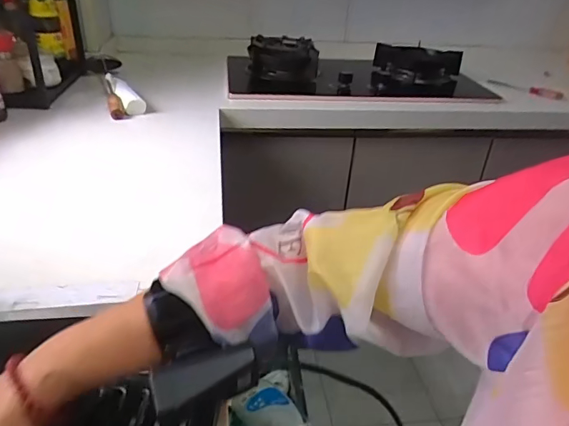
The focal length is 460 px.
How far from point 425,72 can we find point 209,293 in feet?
4.105

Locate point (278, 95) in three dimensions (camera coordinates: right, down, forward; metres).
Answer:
(-0.015, -0.298, 1.164)

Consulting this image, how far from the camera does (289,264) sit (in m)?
0.317

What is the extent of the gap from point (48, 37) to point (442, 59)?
107.0 centimetres

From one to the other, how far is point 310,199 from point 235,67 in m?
0.443

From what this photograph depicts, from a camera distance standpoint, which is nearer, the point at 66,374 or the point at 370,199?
the point at 66,374

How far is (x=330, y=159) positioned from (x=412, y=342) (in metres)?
0.941

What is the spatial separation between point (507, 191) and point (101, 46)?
54.87 inches

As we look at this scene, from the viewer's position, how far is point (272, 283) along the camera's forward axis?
1.044ft

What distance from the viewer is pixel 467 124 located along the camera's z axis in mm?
1208

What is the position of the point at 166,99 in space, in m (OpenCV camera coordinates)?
(-0.279, -0.269, 1.089)

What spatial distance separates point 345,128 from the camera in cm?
116.5

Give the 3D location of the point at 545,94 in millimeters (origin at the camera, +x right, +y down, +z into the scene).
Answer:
(733, -332, 1288)

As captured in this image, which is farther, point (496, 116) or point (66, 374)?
point (496, 116)

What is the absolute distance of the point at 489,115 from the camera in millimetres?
1209

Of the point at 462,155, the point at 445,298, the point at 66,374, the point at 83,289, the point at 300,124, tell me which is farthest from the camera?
the point at 462,155

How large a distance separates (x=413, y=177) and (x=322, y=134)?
0.303m

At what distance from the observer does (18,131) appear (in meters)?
0.931

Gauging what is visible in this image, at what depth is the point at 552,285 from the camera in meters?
0.219

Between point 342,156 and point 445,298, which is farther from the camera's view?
point 342,156

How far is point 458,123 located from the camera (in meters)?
1.201

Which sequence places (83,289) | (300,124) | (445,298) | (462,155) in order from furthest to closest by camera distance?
(462,155) → (300,124) → (83,289) → (445,298)

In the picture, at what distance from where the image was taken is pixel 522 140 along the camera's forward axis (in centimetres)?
127.3
